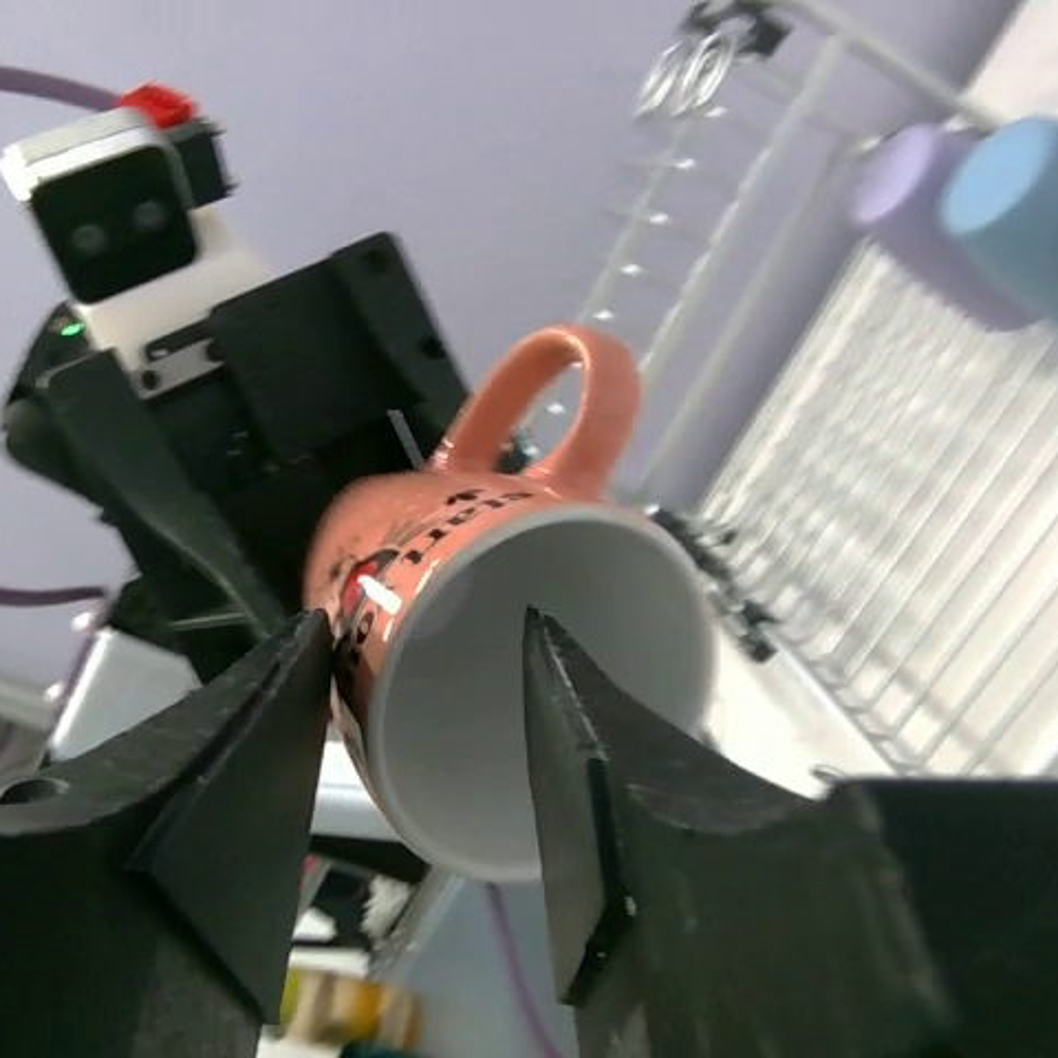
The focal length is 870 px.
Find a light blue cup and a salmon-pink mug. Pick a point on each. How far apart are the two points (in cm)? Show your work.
Light blue cup: at (1028, 199), depth ≈ 34.0 cm
Salmon-pink mug: at (430, 560), depth ≈ 13.7 cm
Difference in the image plane ≈ 26.7 cm
Depth difference = 34.0 - 13.7 = 20.3 cm
Total distance = √(difference in the image plane² + depth difference²) = √(26.7² + 20.3²) = 33.5 cm
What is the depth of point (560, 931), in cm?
9.3
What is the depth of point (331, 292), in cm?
26.1
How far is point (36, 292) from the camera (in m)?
0.667
